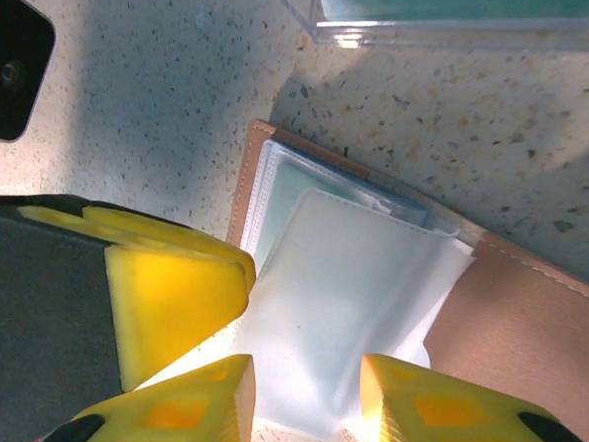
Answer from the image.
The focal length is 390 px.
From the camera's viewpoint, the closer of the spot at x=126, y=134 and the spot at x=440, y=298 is the spot at x=440, y=298.
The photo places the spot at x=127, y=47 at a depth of 226 millimetres.
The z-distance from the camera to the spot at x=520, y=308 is 110 millimetres.
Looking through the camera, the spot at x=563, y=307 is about 103 millimetres away.
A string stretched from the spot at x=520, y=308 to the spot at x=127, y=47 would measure 235 millimetres.
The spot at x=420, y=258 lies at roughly 120 millimetres from the camera.
